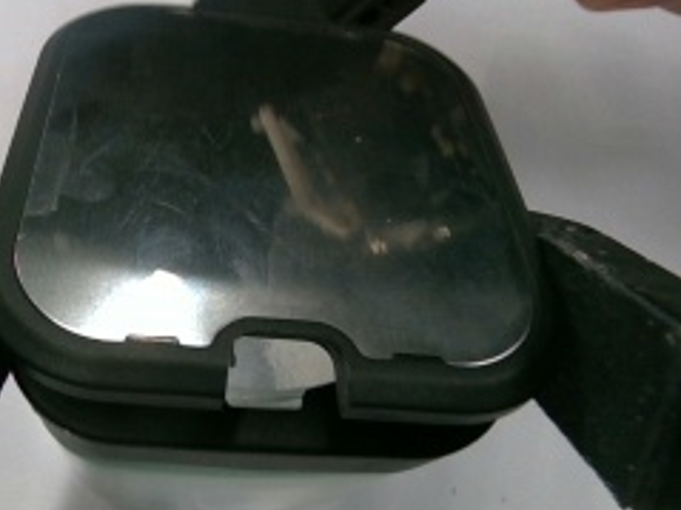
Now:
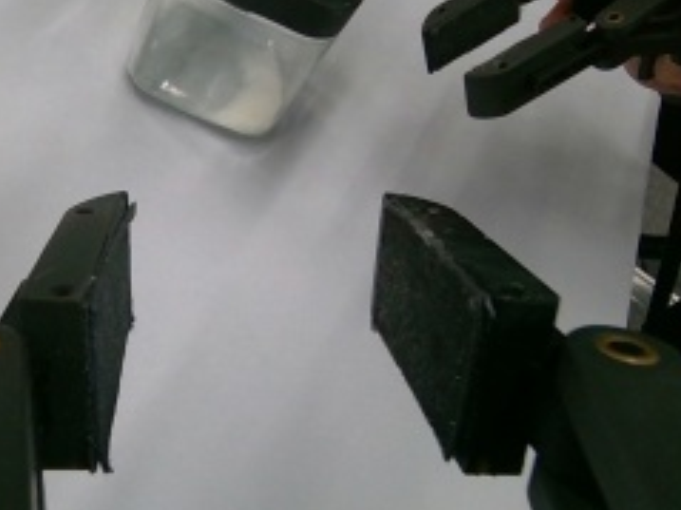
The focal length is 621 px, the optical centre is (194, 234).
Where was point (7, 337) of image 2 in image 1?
on the gripper
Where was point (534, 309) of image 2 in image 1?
on the gripper
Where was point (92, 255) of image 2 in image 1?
on the gripper
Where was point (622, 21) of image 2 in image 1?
moved
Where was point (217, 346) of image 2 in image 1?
out of view
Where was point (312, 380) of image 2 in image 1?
out of view
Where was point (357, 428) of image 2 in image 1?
out of view
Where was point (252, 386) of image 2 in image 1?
out of view
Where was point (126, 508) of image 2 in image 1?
out of view
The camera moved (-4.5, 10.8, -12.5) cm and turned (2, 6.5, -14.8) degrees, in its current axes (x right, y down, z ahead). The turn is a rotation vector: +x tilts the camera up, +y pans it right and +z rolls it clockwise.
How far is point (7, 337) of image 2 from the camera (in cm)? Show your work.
In image 1: it moves with the camera, so can't triangulate
Depth by eye ~ 7.4 cm
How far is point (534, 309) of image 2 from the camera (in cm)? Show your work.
In image 1: it moves with the camera, so can't triangulate
Depth by eye ~ 7.1 cm
